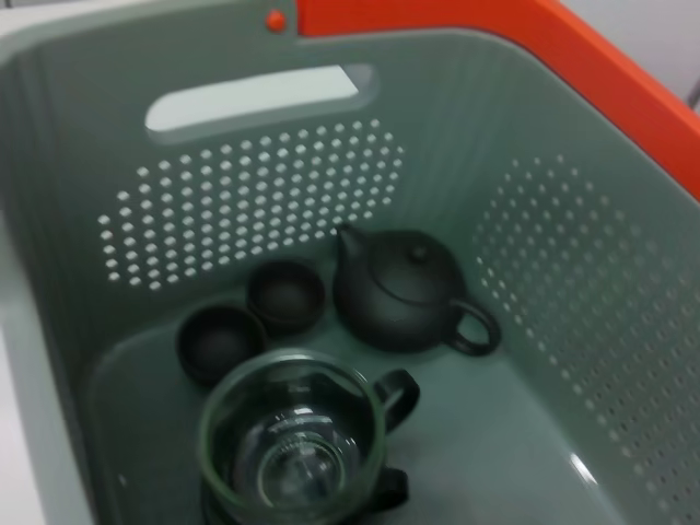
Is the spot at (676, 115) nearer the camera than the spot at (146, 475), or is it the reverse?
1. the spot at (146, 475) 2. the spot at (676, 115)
2
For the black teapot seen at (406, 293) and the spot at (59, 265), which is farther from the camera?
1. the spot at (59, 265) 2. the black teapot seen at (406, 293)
2
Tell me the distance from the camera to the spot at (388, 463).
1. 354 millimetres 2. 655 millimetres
1
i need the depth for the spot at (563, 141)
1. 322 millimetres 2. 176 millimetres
1
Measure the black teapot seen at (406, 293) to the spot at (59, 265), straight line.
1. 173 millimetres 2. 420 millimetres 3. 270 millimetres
1
